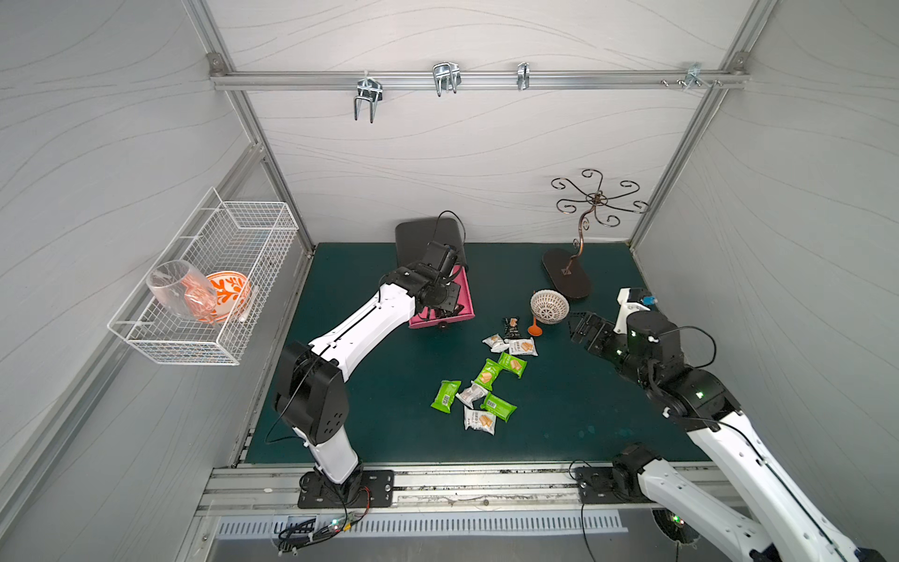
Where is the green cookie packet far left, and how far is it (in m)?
(443, 400), 0.856 m
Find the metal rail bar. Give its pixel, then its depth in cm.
(726, 82), 80.8 cm
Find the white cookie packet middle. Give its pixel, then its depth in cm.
(475, 392), 87.6 cm
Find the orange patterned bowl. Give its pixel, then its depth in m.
(232, 289), 0.686 m
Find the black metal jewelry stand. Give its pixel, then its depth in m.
(573, 284), 1.110 m
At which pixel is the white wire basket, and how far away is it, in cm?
(222, 267), 75.5 cm
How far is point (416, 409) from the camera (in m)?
0.86
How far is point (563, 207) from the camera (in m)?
0.87
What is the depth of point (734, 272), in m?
0.83
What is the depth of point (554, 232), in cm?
123.4
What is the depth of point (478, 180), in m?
1.15
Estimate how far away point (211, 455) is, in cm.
77.9
